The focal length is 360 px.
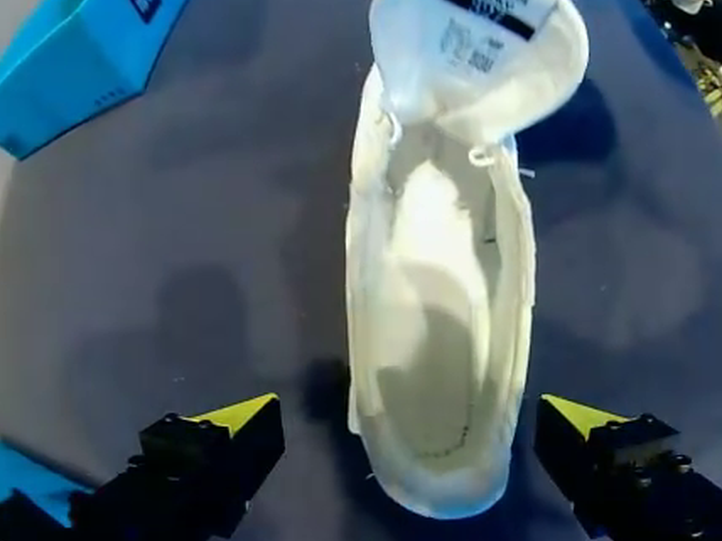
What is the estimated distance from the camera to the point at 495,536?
7.01 inches

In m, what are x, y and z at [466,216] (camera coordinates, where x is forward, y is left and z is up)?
(0.209, -0.064, 0.033)

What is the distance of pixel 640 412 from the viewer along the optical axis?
0.181 meters

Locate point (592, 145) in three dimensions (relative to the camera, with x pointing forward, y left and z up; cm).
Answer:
(23.1, -18.4, 10.2)

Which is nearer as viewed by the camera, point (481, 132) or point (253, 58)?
point (481, 132)

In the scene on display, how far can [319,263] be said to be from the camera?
0.236 meters

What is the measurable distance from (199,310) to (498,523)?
0.254 metres

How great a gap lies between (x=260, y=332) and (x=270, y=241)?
6.3 centimetres

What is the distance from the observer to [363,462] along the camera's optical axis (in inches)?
8.00

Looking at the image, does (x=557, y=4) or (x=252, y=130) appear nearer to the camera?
(x=557, y=4)

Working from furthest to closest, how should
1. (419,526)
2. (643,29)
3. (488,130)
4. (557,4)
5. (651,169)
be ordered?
1. (643,29)
2. (651,169)
3. (419,526)
4. (488,130)
5. (557,4)

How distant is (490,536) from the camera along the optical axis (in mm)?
179

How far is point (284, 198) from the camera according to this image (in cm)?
25.1

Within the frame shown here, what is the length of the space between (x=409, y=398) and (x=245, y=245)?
0.152 m

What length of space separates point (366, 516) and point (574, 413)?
17.7 centimetres

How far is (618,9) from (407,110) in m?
0.419

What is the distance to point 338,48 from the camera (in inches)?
11.15

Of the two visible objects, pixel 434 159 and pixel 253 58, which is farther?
pixel 253 58

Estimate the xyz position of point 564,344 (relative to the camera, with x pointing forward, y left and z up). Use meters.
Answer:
(0.202, -0.131, -0.050)

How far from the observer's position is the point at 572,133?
0.235 m

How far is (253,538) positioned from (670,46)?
2.190 ft

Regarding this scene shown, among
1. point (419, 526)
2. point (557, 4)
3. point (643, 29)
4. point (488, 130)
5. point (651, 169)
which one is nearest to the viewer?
point (557, 4)

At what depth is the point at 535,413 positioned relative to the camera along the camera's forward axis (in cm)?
19.5
